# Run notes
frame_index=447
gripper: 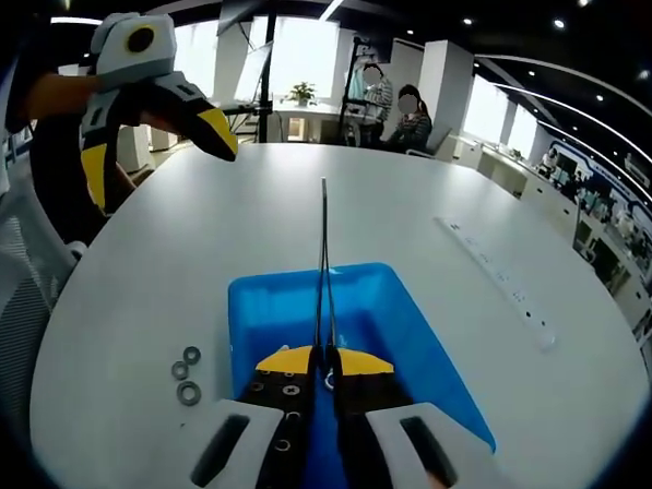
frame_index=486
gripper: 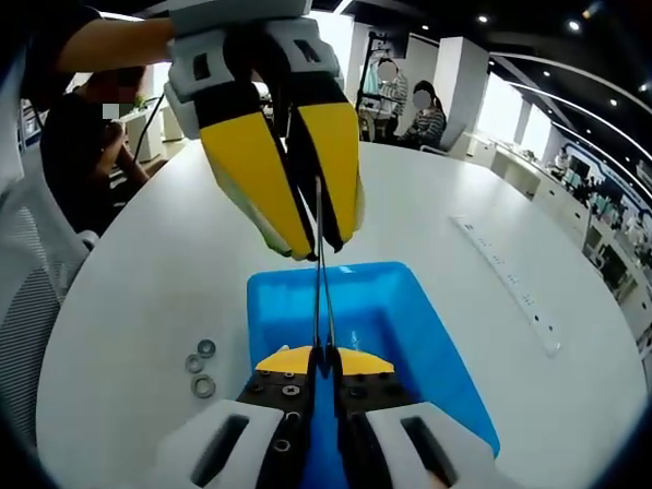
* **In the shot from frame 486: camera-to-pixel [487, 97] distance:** 3.137m
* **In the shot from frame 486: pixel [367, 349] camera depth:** 0.168m
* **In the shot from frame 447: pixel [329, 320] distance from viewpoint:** 0.185m
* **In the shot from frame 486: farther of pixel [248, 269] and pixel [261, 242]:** Pixel [261, 242]
